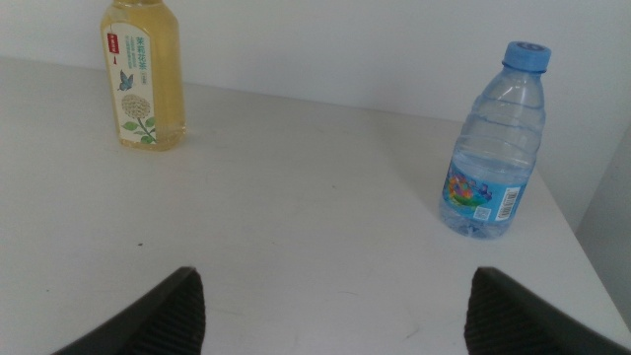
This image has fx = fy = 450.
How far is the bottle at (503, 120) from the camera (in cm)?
36.9
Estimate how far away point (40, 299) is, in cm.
29.9
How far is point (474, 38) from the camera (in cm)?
56.6
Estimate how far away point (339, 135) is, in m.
0.56
